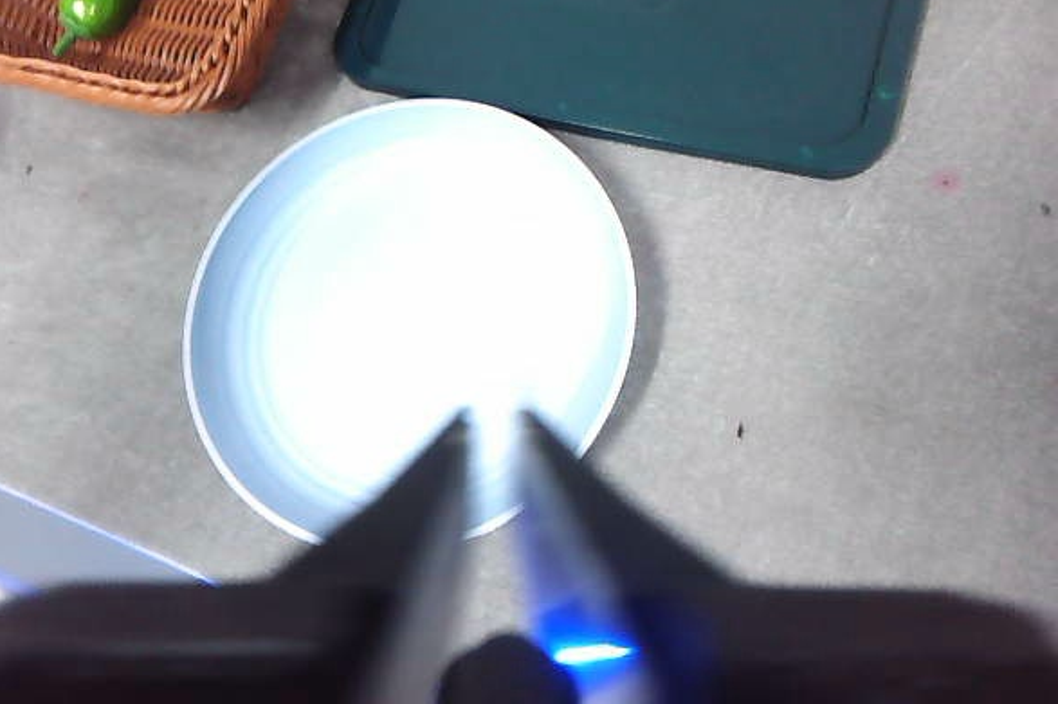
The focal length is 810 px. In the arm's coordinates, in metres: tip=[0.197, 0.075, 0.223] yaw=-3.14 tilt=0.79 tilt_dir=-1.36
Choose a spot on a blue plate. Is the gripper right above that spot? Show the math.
Blue plate: pixel (411, 308)
Where the gripper would land: (603, 555)
Gap right in the image: about -0.082 m
Gap up in the image: about 0.105 m
Image right, in the arm's axes = (cos(yaw), sin(yaw)) = (cos(-3.14), sin(-3.14)) = (-1.000, -0.002)
Image up, in the arm's axes = (-sin(yaw), cos(yaw)) = (0.002, -1.000)
Move = gap right * image right + gap up * image up = -0.082 * (-1.000, -0.002) + 0.105 * (0.002, -1.000) = (0.082, -0.105) m
Target = tip + move = (0.197, 0.075) + (0.082, -0.105) = (0.279, -0.030) m
Distance to move = sqrt(0.082^2 + (-0.105)^2) = 0.133 m
Lined up (within 0.02 m)? 0.133 >= 0.02, so no
